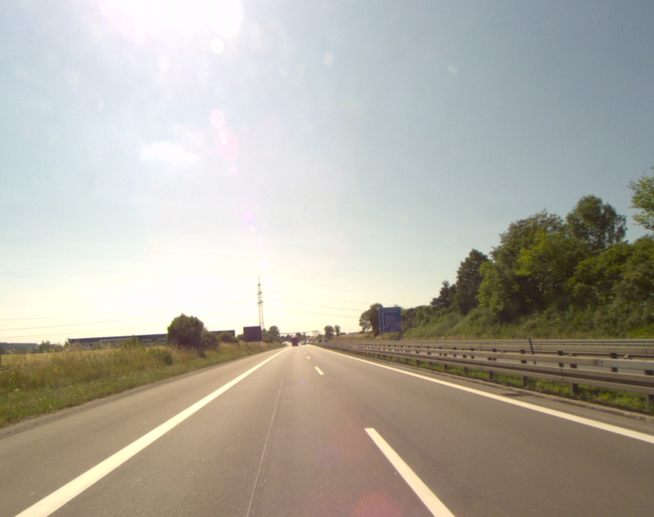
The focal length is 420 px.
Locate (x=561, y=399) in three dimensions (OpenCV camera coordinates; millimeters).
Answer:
(5225, 3222, 9547)

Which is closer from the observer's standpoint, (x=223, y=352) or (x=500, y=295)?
(x=223, y=352)

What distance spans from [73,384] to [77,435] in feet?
29.9

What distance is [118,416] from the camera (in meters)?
9.07

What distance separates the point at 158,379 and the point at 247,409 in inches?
435

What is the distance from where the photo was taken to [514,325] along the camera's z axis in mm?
49577

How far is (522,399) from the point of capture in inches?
418

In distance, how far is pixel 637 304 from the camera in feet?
109

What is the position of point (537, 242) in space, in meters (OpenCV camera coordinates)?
(21.03, -1.10, 46.11)

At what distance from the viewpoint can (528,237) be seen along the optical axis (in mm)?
51220

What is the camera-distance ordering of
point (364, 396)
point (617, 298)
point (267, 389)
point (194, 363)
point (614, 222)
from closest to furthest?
point (364, 396) → point (267, 389) → point (194, 363) → point (617, 298) → point (614, 222)

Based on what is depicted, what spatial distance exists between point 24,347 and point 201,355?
21.4m

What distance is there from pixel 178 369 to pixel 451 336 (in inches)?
1878

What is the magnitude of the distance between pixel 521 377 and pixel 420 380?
4986mm

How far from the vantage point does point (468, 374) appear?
1500 cm

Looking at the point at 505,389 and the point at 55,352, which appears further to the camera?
the point at 55,352

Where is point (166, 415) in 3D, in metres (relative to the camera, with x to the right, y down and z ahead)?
(-3.78, 3.63, 9.10)

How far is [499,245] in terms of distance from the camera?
182 ft

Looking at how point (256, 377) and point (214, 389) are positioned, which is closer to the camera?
point (214, 389)

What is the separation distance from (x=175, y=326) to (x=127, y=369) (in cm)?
1756

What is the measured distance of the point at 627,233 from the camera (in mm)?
45308

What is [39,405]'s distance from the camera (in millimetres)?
9562

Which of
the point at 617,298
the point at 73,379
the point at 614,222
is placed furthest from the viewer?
the point at 614,222
